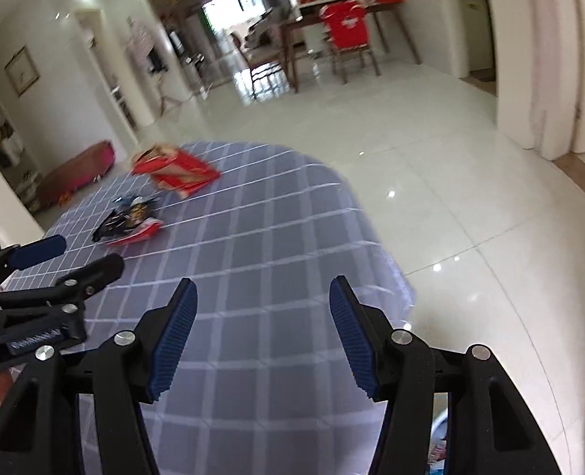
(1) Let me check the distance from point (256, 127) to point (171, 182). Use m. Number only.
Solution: 2.02
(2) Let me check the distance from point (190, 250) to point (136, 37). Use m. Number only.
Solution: 4.08
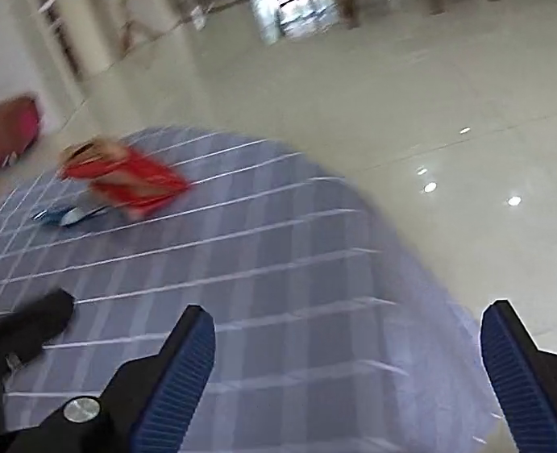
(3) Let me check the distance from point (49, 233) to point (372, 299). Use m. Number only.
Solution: 0.30
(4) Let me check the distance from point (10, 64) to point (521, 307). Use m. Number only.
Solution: 3.05
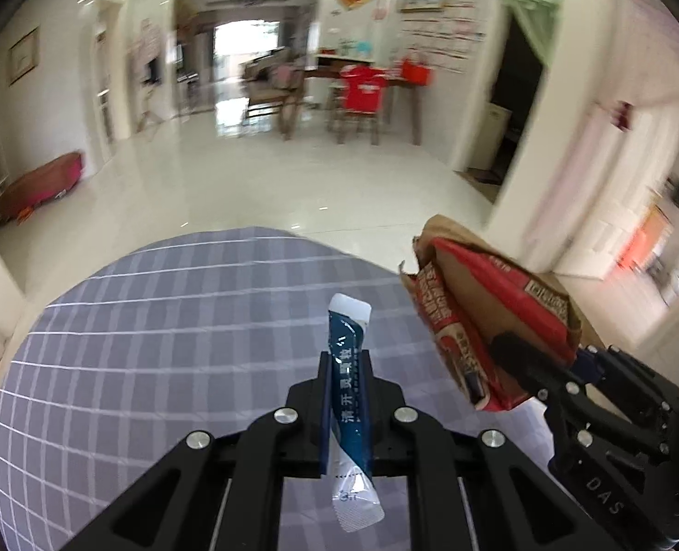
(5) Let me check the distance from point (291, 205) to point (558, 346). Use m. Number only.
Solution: 1.58
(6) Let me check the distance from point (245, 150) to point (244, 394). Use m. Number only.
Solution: 2.39
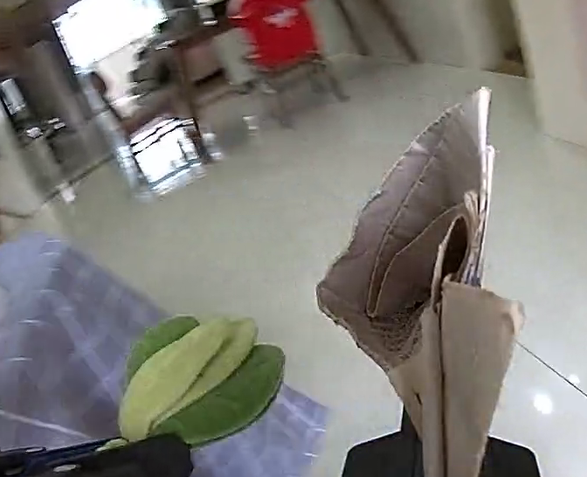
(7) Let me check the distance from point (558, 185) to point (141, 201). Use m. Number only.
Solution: 2.21
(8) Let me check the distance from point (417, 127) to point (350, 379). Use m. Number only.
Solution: 1.36
